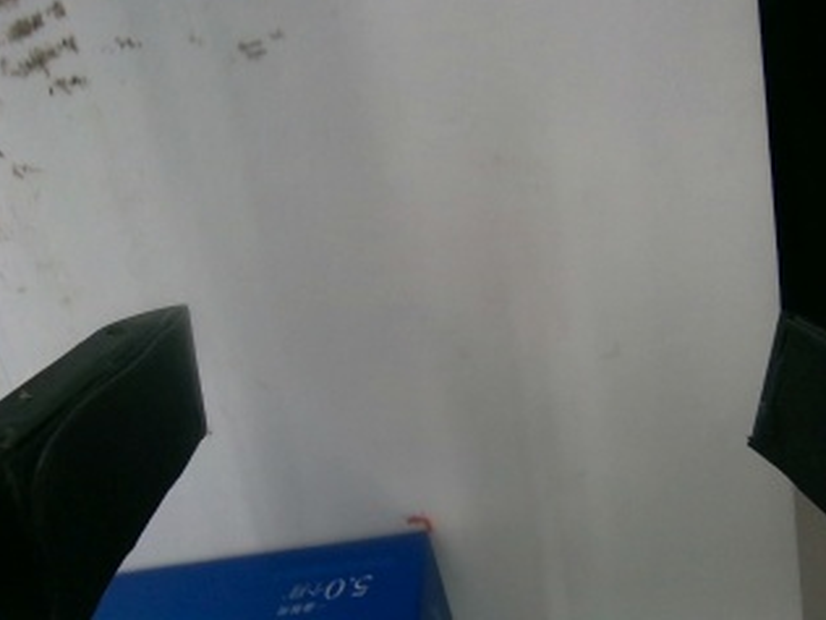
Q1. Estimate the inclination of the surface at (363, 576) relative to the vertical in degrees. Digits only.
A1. 2

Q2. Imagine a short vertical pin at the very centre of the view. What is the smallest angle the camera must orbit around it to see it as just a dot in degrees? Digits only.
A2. 15

